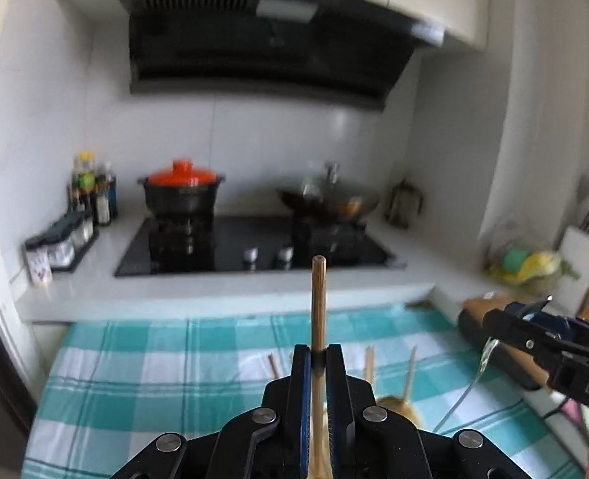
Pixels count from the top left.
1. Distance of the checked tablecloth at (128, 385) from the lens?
about 42.1 centimeters
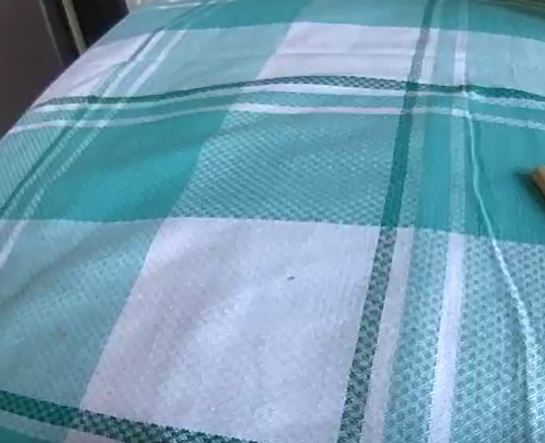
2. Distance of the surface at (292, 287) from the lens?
about 14.6 centimeters
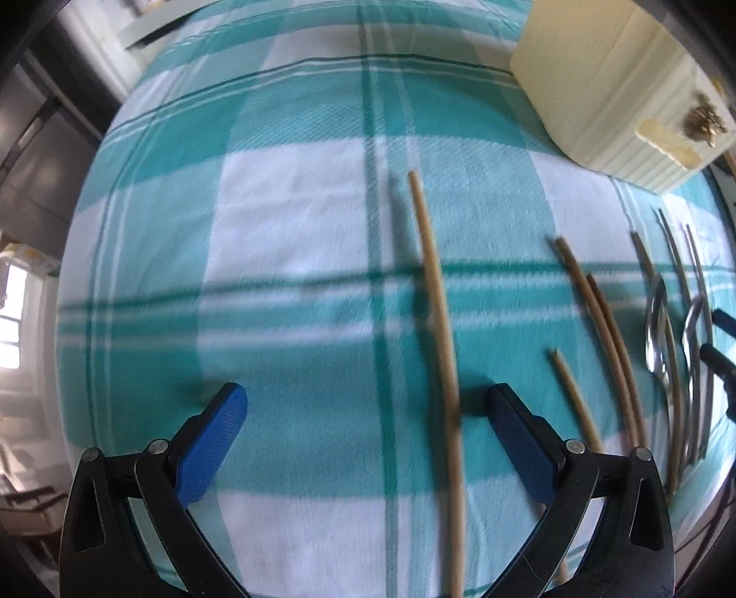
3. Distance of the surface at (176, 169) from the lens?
about 13.4 centimeters
